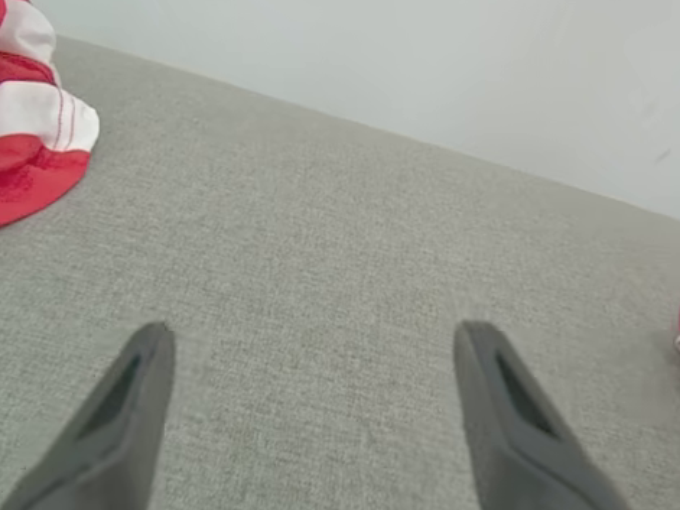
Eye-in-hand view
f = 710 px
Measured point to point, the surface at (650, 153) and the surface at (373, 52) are 25 cm apart.
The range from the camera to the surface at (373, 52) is 59 cm.
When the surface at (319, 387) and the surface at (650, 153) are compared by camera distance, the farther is the surface at (650, 153).
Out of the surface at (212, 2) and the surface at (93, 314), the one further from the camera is the surface at (212, 2).
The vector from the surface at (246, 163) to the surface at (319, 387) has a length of 15 cm.
